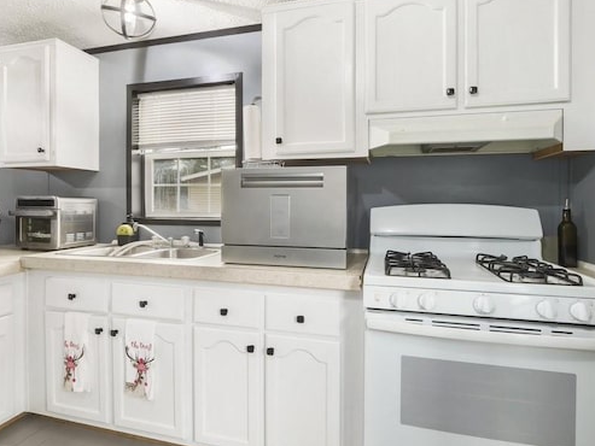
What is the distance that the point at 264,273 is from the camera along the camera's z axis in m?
1.64

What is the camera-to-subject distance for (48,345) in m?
1.98

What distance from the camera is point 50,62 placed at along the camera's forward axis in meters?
2.30

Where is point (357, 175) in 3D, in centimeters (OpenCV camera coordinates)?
(34, -27, 217)

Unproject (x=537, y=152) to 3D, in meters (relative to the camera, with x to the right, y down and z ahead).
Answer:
(1.17, -0.35, 1.91)

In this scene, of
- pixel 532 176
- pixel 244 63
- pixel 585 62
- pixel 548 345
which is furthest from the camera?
pixel 244 63

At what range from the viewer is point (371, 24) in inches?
70.5

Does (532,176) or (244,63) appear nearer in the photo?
(532,176)

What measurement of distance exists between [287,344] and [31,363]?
149 centimetres

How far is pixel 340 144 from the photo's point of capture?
1.84 m

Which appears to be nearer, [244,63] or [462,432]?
[462,432]

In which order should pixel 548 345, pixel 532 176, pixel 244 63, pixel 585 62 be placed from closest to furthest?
pixel 548 345
pixel 585 62
pixel 532 176
pixel 244 63

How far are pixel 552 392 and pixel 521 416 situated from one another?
0.13 metres

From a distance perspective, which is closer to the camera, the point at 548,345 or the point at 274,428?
the point at 548,345

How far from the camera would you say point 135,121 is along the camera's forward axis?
2.61 meters

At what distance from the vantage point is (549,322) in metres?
1.30

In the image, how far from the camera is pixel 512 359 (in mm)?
1305

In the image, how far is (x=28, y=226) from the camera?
7.72 feet

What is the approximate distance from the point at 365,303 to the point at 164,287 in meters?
0.97

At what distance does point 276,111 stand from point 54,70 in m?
1.54

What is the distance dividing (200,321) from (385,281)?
2.91ft

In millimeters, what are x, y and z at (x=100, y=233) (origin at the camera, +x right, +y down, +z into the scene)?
(-1428, 72, 2648)

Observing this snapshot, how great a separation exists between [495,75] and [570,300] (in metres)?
1.00
